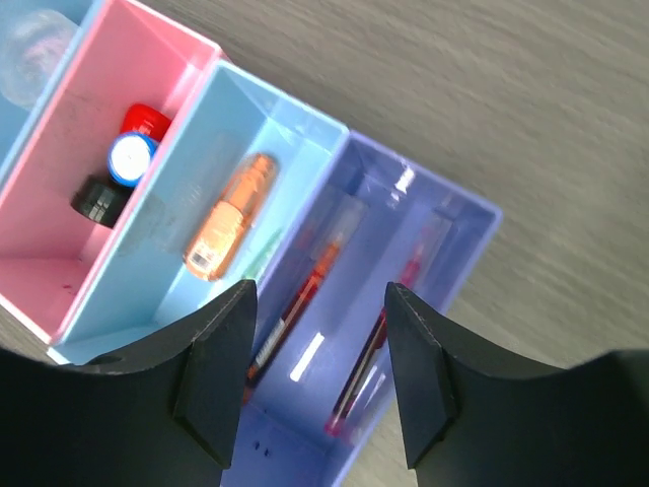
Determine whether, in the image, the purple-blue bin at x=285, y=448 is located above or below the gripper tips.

The purple-blue bin at x=285, y=448 appears below the gripper tips in the image.

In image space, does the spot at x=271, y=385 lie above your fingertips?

No.

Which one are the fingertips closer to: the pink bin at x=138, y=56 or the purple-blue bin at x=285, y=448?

The closer one is the purple-blue bin.

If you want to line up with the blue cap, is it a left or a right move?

Left, I think.

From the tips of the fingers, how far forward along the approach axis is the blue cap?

Something like 7.8 centimetres.

